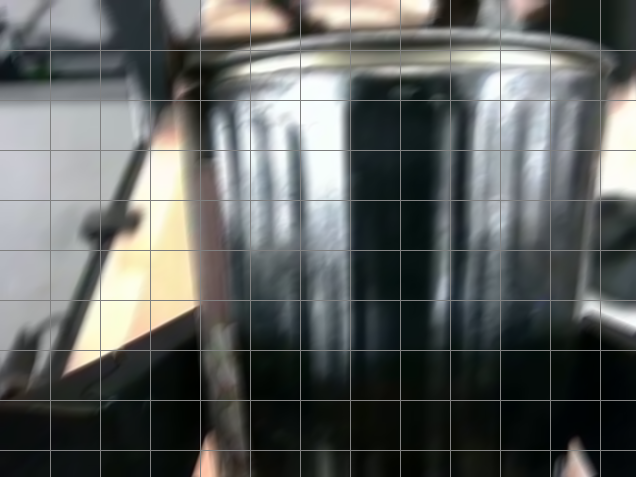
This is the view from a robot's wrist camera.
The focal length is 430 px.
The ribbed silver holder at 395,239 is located two inches from the end effector's fingertips.
